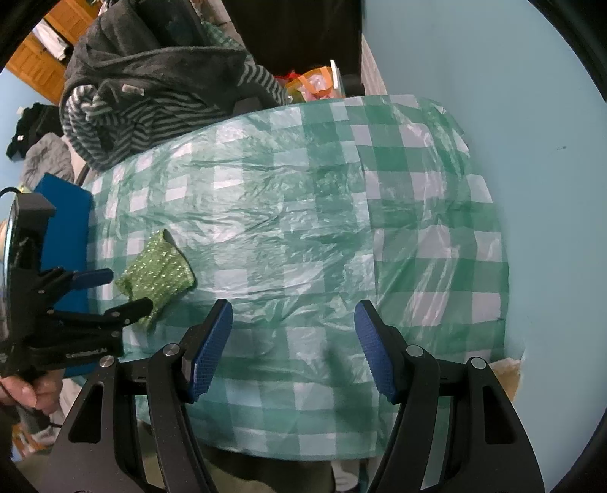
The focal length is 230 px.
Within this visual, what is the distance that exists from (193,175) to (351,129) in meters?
0.186

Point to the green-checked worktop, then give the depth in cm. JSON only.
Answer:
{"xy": [303, 212], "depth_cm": 21.6}

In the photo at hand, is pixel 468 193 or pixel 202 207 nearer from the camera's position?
pixel 468 193

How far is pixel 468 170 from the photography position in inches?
7.54

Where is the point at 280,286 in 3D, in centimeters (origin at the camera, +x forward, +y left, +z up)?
(20.7, 2.0, -3.6)

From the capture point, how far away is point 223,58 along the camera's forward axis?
281 millimetres

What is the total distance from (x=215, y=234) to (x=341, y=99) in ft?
0.690

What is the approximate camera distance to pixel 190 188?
0.243 metres

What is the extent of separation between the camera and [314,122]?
23.3 cm

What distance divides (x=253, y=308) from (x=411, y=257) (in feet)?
0.489

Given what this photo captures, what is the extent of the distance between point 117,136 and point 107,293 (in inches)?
16.91

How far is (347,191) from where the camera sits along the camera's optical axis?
0.213m

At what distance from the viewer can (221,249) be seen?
0.730 feet

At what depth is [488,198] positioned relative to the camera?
183 millimetres

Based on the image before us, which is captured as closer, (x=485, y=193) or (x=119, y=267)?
(x=485, y=193)

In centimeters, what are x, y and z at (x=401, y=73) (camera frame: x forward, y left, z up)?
(40.1, -23.5, 40.1)

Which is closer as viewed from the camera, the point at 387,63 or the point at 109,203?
the point at 109,203

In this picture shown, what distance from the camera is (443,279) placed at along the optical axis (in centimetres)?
18.0
